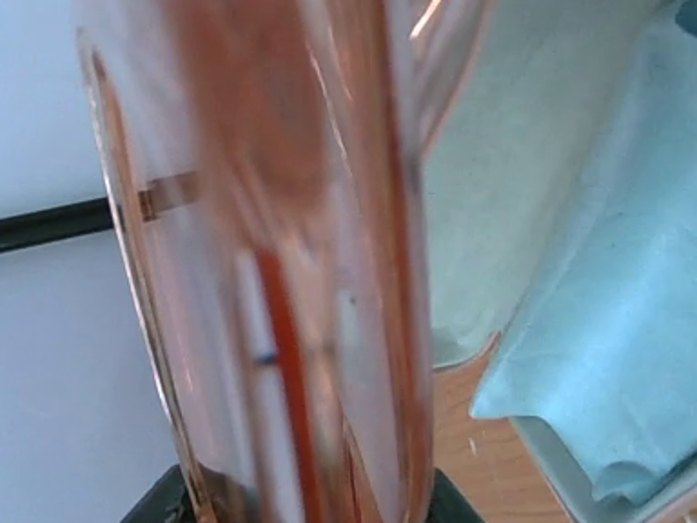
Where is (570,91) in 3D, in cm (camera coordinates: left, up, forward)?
(-4.8, 3.7, 15.8)

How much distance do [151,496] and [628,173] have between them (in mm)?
127

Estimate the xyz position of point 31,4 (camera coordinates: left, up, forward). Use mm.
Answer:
(225, 183, 485)

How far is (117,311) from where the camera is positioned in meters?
0.769

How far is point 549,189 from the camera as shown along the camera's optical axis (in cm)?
18.0

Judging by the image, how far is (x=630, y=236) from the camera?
174 mm

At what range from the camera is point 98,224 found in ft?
2.555

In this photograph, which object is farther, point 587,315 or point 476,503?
point 476,503

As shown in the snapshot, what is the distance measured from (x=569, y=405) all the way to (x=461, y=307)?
44 millimetres

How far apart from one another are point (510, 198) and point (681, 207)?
3.8 centimetres

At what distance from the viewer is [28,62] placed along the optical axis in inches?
21.25

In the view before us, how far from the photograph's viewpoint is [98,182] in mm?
758

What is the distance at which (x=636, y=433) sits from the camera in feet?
0.664

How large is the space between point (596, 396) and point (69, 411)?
63.3 centimetres

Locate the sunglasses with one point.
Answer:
(280, 186)

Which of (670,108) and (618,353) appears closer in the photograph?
(670,108)

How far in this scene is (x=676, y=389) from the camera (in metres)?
0.186
